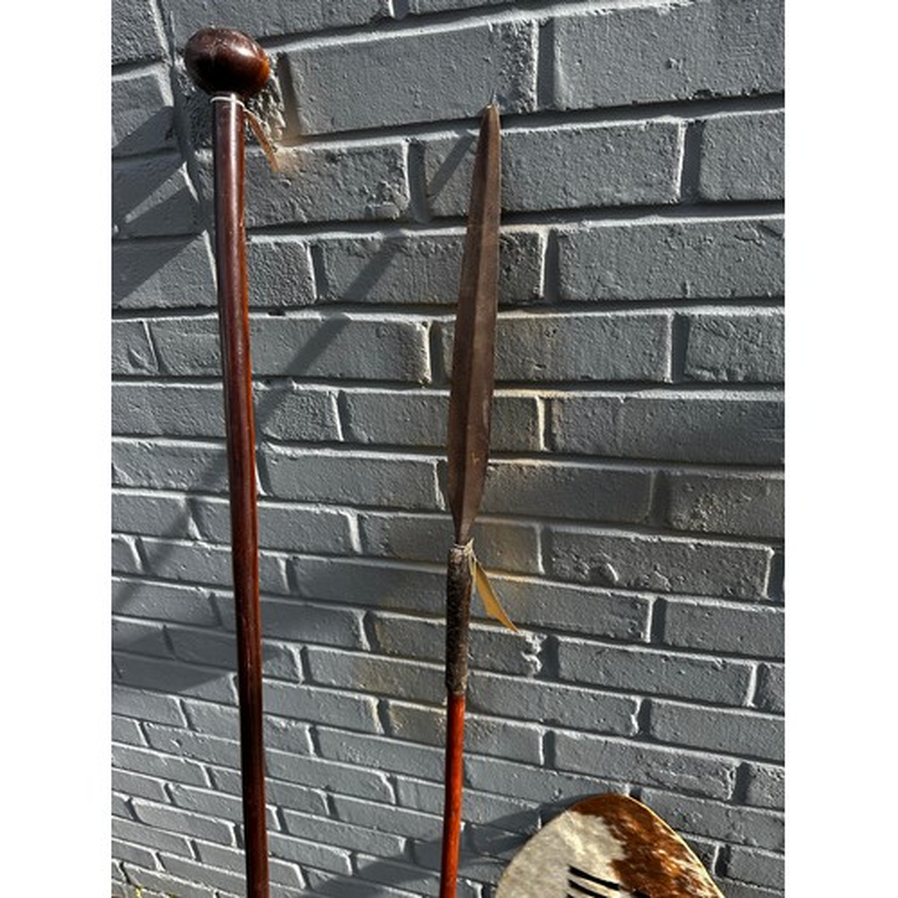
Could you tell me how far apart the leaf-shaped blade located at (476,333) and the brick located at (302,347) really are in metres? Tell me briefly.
Estimated: 0.180 m.
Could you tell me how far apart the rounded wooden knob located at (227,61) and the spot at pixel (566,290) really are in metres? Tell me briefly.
Estimated: 0.291 m.
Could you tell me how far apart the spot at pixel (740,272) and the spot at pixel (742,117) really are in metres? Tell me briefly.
Estimated: 0.105 m.
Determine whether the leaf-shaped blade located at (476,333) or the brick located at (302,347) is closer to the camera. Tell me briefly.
the leaf-shaped blade
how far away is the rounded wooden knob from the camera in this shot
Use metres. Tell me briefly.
Approximately 0.559 m.
